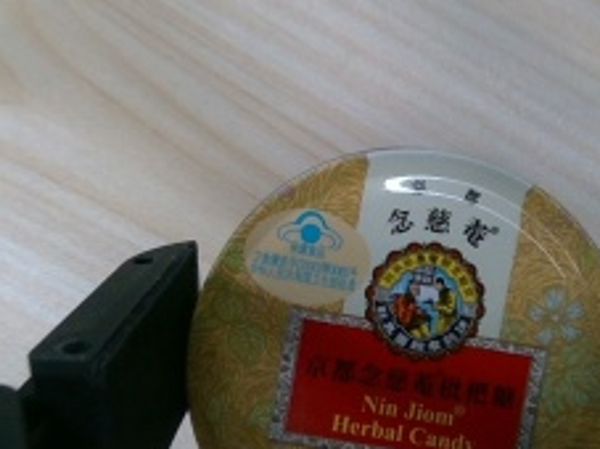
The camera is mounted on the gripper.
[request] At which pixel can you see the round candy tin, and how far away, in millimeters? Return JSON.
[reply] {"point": [408, 355], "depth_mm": 79}
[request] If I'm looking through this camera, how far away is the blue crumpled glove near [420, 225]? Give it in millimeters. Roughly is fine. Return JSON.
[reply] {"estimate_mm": null}
